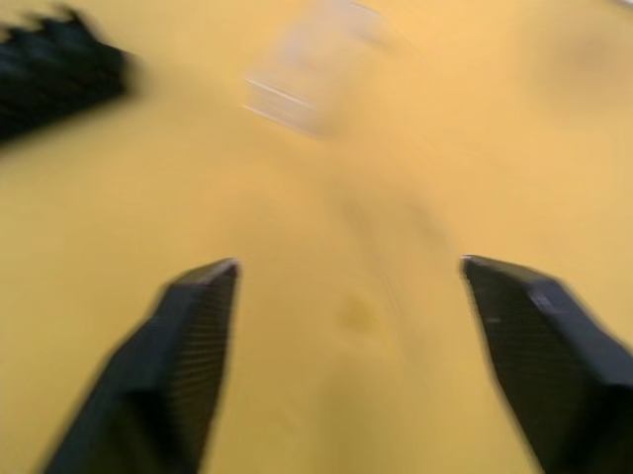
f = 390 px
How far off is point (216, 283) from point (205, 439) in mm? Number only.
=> 30
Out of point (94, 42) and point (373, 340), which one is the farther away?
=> point (94, 42)
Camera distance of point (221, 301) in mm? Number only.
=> 89
